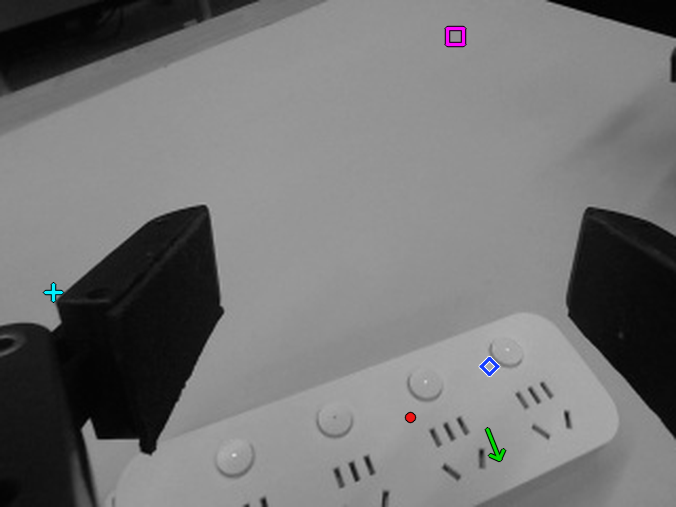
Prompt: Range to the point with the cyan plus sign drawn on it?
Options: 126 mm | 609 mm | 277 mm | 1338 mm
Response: 277 mm

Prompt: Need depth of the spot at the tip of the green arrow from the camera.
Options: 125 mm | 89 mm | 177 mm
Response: 177 mm

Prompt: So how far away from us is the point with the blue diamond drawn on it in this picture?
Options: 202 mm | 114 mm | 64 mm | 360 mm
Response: 202 mm

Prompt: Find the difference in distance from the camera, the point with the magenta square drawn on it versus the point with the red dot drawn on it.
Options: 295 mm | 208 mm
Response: 295 mm

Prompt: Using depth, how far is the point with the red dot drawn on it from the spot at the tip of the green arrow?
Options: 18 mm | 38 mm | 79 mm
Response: 38 mm

